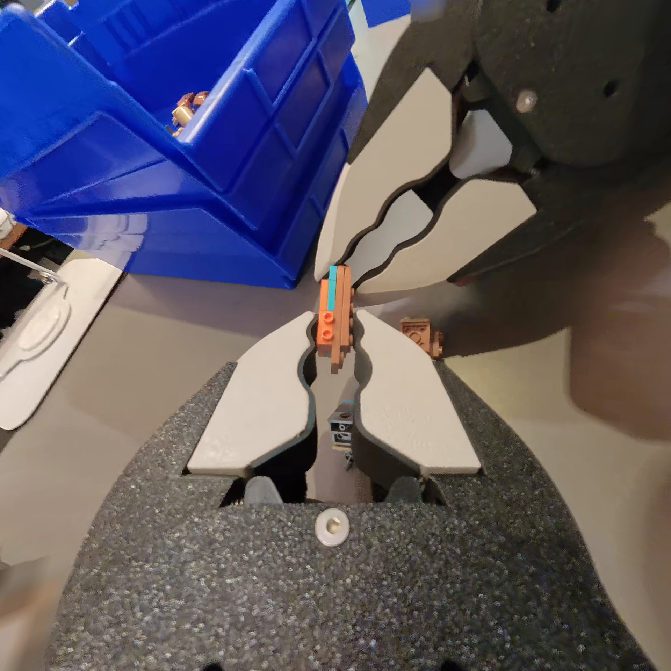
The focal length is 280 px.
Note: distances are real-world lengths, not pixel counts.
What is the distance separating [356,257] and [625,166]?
0.160 m

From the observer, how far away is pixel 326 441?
0.178 m

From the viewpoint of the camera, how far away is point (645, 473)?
12.2 cm

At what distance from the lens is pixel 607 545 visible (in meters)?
0.117

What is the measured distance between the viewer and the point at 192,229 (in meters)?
0.183

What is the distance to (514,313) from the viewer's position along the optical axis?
6.70 inches

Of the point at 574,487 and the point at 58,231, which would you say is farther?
the point at 58,231

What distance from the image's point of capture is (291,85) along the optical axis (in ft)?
0.578

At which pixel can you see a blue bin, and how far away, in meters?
[217, 145], 0.139 meters

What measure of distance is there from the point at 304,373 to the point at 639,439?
15.5 cm

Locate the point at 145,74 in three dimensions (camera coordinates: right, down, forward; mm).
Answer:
(-208, -286, 309)

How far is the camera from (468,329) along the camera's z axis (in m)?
0.176

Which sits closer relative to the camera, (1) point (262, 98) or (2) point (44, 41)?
(2) point (44, 41)

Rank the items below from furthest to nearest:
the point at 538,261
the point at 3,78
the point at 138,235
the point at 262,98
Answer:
the point at 138,235 → the point at 538,261 → the point at 262,98 → the point at 3,78

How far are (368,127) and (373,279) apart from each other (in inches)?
2.36

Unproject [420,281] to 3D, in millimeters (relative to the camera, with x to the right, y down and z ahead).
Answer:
(39, -25, 130)

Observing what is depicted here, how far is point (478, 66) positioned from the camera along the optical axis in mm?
98

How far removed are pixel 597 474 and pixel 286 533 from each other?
0.152m
